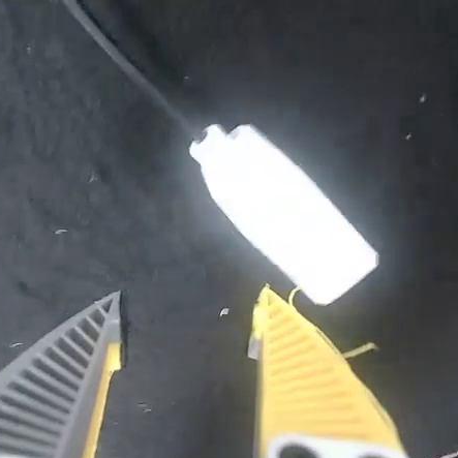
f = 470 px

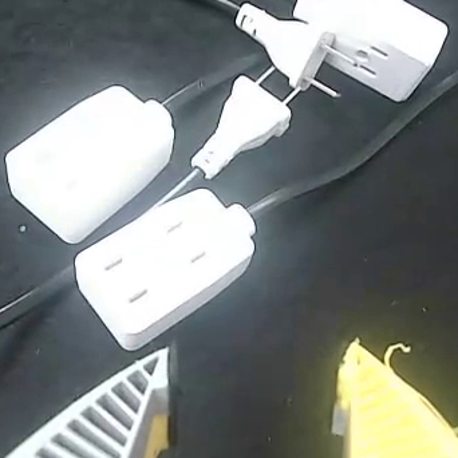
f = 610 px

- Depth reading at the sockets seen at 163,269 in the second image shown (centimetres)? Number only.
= 17.6
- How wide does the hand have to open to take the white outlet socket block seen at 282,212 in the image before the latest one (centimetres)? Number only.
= 2.8
